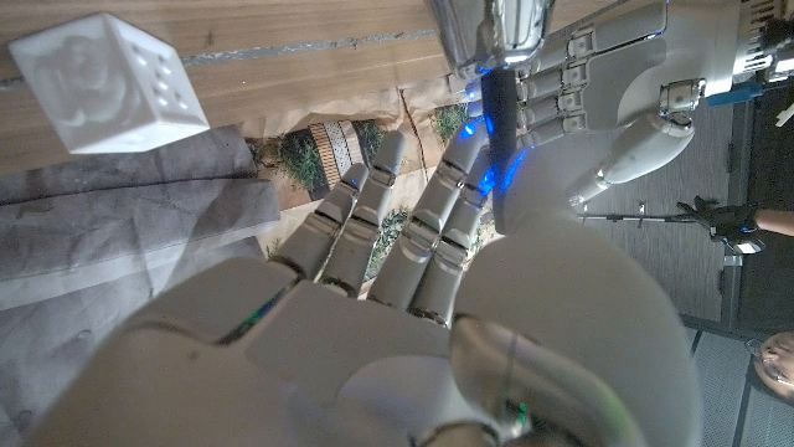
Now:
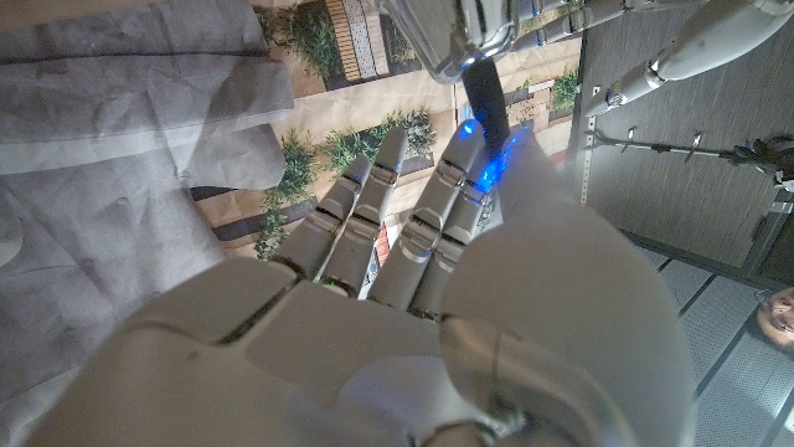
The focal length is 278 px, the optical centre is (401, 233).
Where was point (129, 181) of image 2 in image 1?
[97, 311]
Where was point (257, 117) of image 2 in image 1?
[243, 231]
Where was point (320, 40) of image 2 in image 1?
[306, 160]
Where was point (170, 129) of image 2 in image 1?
[151, 251]
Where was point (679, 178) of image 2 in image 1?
[638, 242]
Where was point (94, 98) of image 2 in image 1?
[75, 231]
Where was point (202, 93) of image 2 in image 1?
[189, 214]
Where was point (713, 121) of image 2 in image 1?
[650, 191]
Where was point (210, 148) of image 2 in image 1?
[191, 265]
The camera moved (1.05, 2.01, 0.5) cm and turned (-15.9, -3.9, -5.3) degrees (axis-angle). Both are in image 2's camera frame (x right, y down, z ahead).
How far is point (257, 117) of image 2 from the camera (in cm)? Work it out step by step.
Same point in image 1: (243, 231)
Lens distortion: small, but non-square pixels can throw off triangulation
Estimated depth ≈ 45.0 cm
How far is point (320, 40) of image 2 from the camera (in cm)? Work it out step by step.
Same point in image 1: (306, 160)
Lens distortion: small, but non-square pixels can throw off triangulation
Estimated depth ≈ 45.4 cm
